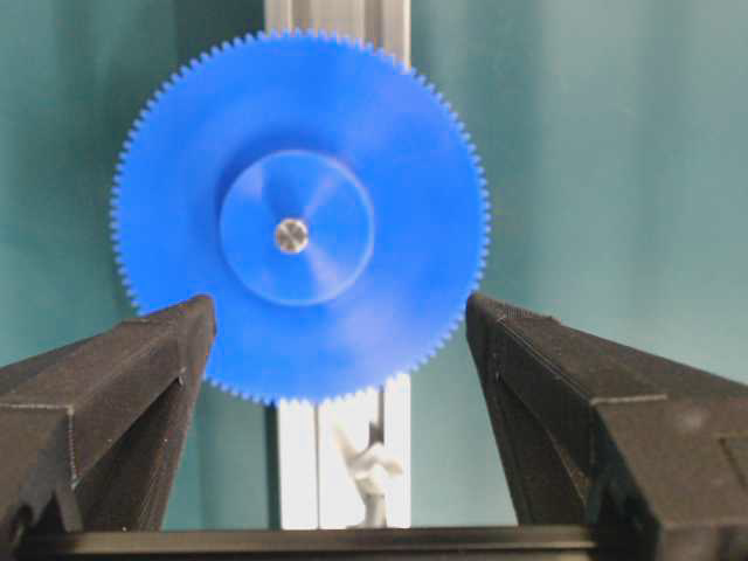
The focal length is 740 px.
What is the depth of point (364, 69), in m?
0.29
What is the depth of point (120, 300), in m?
0.36
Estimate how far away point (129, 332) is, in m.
0.13
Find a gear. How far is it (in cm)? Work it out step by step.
Location: (397, 174)
Opposite edges: (112, 221), (485, 212)
Size in the image = sqrt((485 - 112)**2 + (221 - 212)**2) = 373 px
Physical size ~ 15.4 cm
Depth = focal length * physical size / size in the image = 740 * 15.4 / 373 = 30.6 cm
